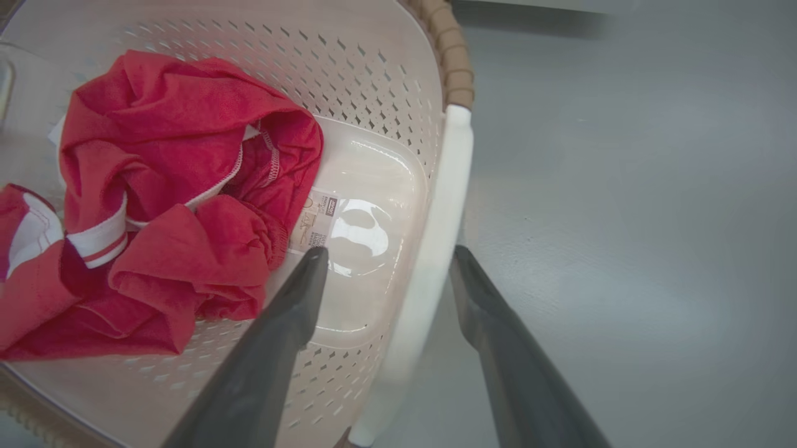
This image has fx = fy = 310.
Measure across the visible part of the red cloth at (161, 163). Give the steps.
Physical size ≈ 19.4 cm
Edge pixels: (161, 55), (161, 352)
Apparent size = 352 - 55 = 297 px
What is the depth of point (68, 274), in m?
0.155
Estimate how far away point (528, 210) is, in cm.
22.9
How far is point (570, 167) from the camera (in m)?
0.223
